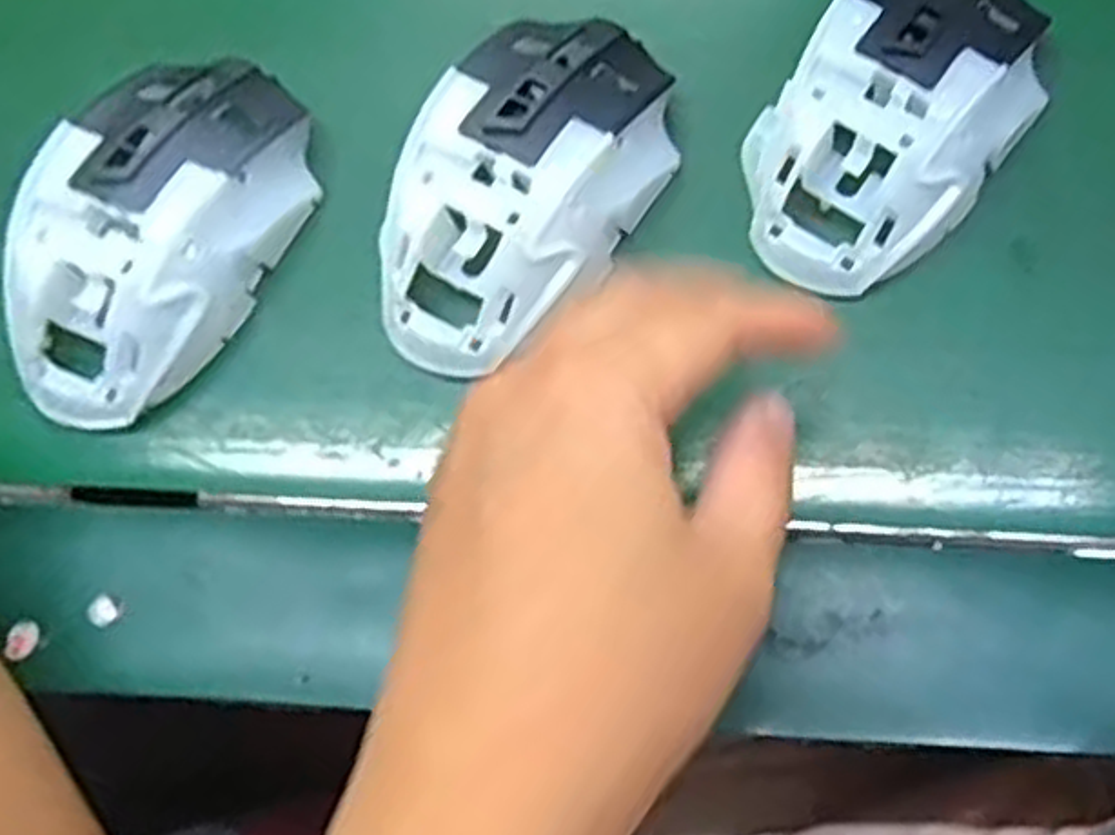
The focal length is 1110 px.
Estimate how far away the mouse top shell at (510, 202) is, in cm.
31.9
